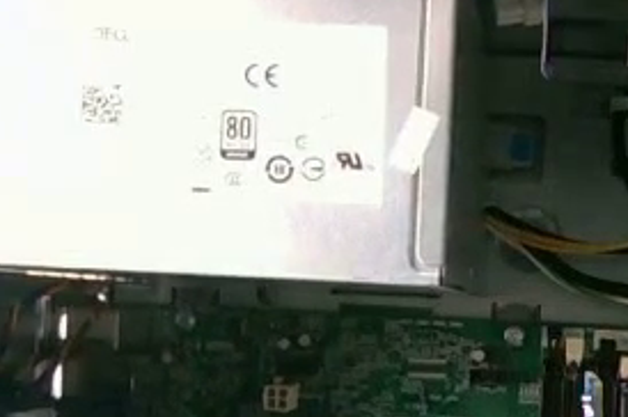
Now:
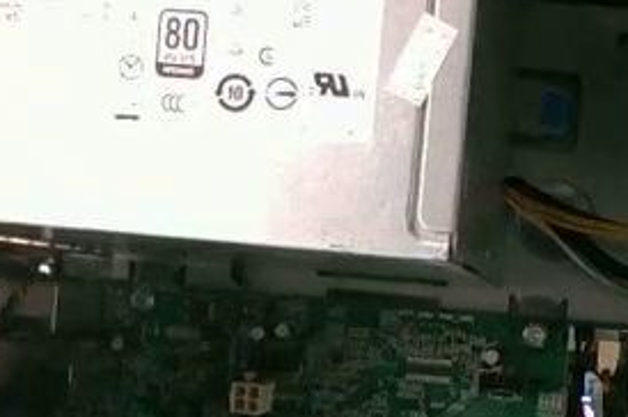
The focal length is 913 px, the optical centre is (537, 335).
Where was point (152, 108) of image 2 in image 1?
[219, 183]
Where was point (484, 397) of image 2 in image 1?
[474, 389]
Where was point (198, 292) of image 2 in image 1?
[231, 311]
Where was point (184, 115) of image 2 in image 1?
[242, 187]
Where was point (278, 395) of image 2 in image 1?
[303, 394]
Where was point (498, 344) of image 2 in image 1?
[484, 345]
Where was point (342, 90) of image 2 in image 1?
[357, 164]
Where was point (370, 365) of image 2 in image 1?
[378, 366]
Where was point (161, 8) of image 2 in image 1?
[222, 109]
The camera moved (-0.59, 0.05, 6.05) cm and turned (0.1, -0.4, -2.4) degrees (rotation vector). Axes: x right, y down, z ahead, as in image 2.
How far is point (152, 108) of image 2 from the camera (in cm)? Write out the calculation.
Match in image 1: (219, 183)
Lens distortion: small
Corrected for the turn = (219, 183) rotated by (-0.1, 0.4, 2.4) degrees = (233, 172)
Shift in x = 233 - 152 = 81 px
Pixels from centre = 233 - 537 = -304 px
Depth = (focal length × move right - pixels from centre × move ahead) / shift = (913 × (-0.59) - (-304) × 6.05) / 81 = (-538.67 - (-1839.2)) / 81 = 1300.53 / 81 = 16.1 cm
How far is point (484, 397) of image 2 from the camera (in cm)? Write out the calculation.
Match in image 1: (474, 389)
Lens distortion: small
Corrected for the turn = (474, 389) rotated by (-0.1, 0.4, 2.4) degrees = (478, 388)
Shift in y = 388 - 397 = -9 px, too small to triangulate
Estimated depth ≈ 30.2 cm
